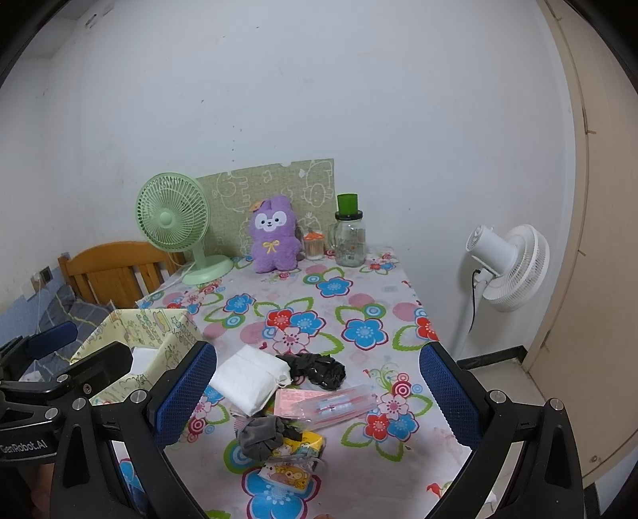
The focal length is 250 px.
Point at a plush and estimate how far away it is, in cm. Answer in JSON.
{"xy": [275, 247], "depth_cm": 64.7}
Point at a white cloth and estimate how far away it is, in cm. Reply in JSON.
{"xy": [251, 375], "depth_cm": 27.2}
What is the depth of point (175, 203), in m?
0.506
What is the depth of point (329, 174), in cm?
68.5
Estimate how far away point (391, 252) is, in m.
0.724
